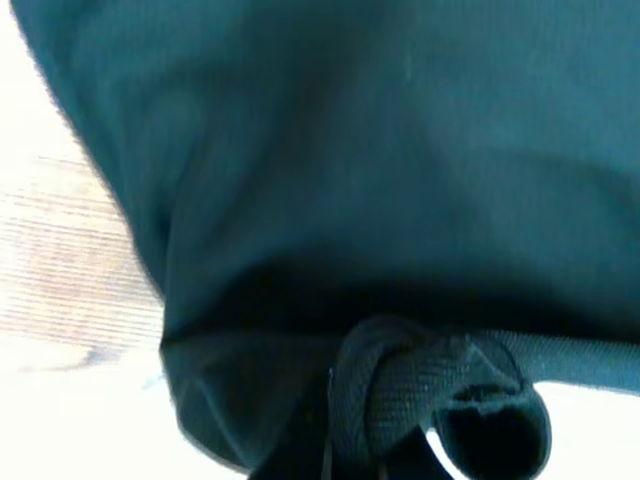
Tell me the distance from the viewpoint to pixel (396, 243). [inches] 7.1 in
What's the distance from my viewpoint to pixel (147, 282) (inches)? 8.1 in
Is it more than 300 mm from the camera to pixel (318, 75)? No
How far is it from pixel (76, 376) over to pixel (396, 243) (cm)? 17.0 cm
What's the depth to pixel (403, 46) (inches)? 6.4 in
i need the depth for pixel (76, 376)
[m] 0.222 m
